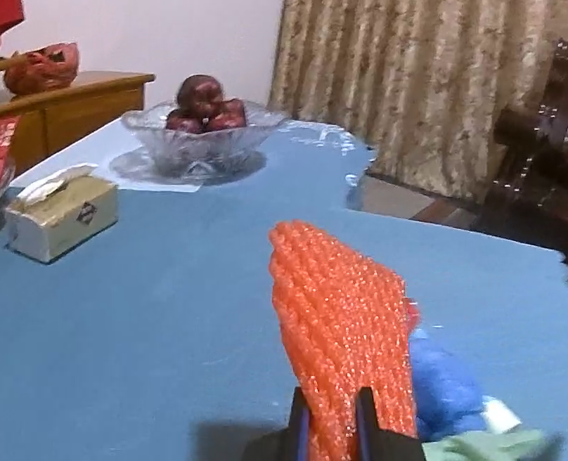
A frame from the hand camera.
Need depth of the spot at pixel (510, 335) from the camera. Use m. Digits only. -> 0.36
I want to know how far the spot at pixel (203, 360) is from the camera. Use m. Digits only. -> 0.31
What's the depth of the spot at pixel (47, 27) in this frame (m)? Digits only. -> 1.34
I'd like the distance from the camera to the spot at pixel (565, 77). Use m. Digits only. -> 1.47
